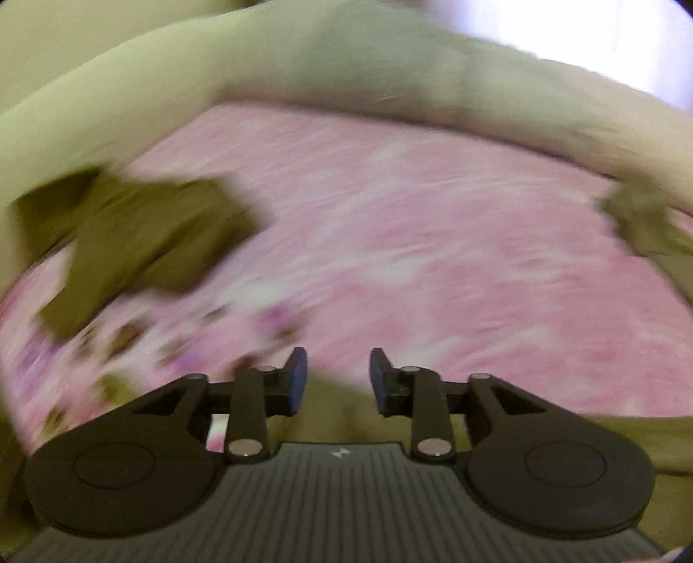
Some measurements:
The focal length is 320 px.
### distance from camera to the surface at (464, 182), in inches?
15.6

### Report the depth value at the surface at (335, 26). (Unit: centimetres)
54.5

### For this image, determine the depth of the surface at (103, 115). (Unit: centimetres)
48.2

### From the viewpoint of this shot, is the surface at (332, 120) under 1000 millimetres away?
yes

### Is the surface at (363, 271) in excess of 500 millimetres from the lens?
no

